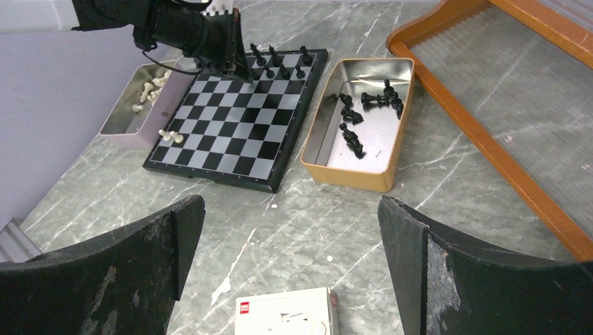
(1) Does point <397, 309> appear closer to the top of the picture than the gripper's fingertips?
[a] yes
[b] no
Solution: [b]
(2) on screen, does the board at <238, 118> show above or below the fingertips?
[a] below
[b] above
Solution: [b]
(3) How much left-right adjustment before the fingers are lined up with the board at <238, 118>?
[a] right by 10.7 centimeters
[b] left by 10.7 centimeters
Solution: [b]
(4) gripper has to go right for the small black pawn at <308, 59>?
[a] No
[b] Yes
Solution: [b]
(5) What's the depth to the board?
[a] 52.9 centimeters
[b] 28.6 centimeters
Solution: [a]
